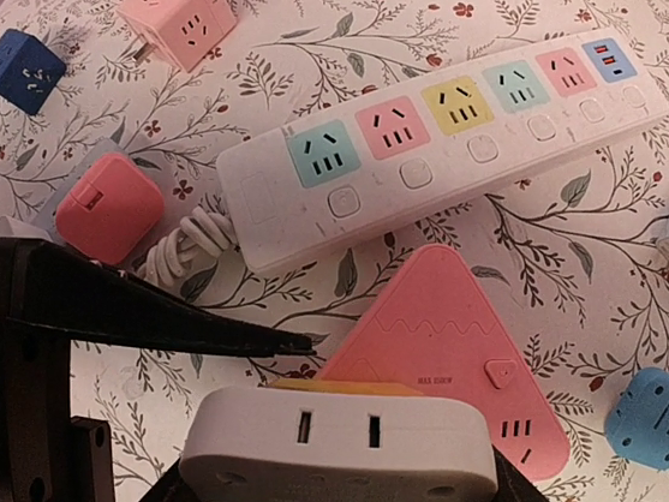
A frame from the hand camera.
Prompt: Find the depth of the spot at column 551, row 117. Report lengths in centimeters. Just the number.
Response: 21.1

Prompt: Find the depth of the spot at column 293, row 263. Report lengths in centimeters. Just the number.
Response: 22.1

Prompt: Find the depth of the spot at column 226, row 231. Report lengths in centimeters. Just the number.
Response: 22.8

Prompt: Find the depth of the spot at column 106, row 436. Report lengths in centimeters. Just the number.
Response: 12.1

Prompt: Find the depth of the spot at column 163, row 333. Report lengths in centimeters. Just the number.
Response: 8.9

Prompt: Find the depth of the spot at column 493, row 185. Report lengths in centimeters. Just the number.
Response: 21.8

